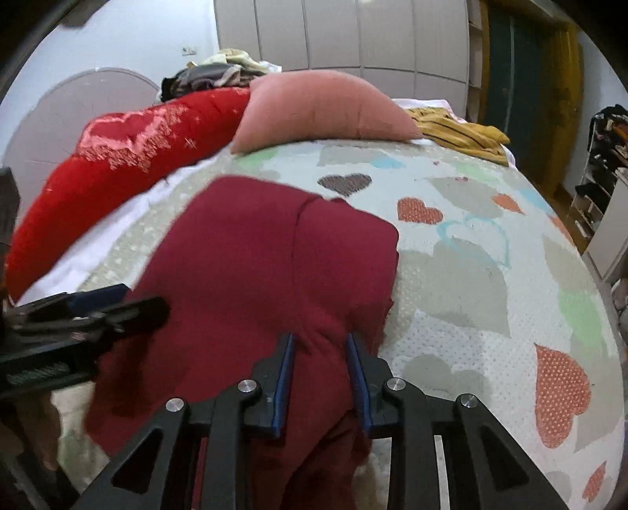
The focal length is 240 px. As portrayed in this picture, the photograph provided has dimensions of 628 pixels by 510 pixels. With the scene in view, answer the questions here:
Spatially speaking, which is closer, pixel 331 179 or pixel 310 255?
pixel 310 255

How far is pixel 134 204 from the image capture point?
0.40 metres

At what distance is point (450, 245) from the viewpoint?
227 millimetres

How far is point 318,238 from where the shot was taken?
0.494 ft

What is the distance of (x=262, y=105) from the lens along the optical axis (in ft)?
1.35

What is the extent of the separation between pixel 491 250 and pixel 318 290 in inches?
8.46

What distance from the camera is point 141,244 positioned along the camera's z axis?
28.7cm

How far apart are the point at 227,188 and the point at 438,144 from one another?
0.53 m

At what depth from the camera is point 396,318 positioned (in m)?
0.18

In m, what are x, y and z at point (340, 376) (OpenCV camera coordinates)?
(0.011, 0.043, 0.099)

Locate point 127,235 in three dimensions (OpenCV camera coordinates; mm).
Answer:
(-301, -68, 299)

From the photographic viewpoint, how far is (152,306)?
0.392ft

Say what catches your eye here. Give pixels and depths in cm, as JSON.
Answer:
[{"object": "yellow striped garment", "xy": [459, 131], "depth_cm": 42.9}, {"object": "pink pillow", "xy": [321, 110], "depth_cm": 40.7}, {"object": "red blanket", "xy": [130, 157], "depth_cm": 35.7}]

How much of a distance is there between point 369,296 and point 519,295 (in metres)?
0.18

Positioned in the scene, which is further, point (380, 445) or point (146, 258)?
point (146, 258)

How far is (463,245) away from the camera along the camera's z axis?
0.739 ft

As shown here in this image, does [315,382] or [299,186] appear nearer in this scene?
[315,382]

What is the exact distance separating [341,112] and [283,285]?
1.470 feet
